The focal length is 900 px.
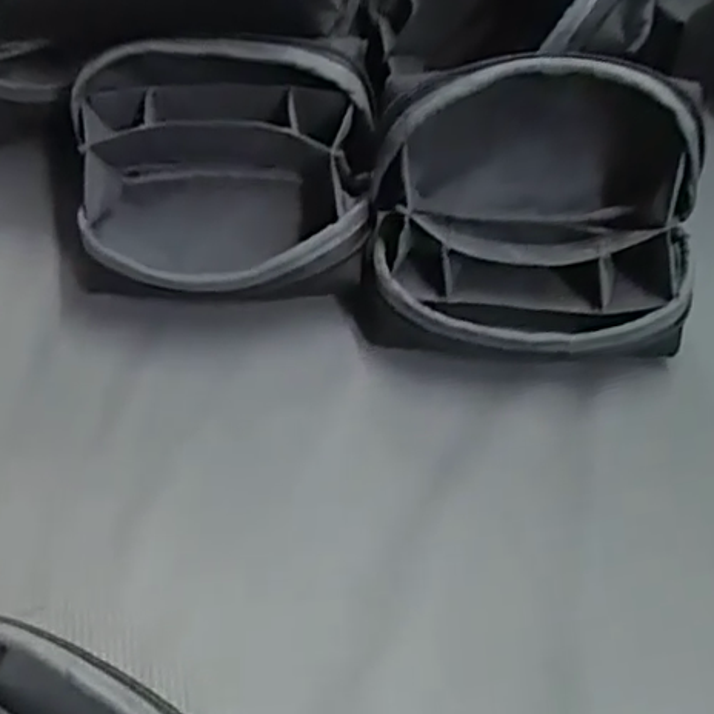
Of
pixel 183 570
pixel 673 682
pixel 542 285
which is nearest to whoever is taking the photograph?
pixel 673 682

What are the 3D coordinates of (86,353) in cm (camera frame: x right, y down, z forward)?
(-15.3, -0.2, 50.9)

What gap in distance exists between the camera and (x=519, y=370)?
48.2 centimetres

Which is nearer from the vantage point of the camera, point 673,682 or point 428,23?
point 673,682

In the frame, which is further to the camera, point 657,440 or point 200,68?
point 200,68

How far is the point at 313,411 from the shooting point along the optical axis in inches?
18.36

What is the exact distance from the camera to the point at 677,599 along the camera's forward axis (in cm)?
37.8

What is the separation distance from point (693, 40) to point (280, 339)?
31.7 cm

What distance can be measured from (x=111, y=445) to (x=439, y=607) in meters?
0.186

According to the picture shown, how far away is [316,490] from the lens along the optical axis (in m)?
0.433

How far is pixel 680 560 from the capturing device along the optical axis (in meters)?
0.390

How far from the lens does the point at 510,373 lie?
18.94 inches

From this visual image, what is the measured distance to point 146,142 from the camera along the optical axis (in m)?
0.520

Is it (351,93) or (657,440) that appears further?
(351,93)

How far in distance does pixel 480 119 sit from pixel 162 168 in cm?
19.5

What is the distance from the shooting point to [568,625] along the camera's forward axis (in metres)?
0.379

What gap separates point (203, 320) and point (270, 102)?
130mm

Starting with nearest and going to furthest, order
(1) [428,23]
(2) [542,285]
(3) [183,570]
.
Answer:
(3) [183,570] → (2) [542,285] → (1) [428,23]

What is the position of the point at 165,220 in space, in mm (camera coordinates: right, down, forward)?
(-119, -84, 562)

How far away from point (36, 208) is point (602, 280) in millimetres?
363

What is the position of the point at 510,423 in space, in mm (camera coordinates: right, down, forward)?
(78, 34, 455)

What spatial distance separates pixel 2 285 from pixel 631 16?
402 millimetres

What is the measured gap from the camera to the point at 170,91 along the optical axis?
0.526 metres
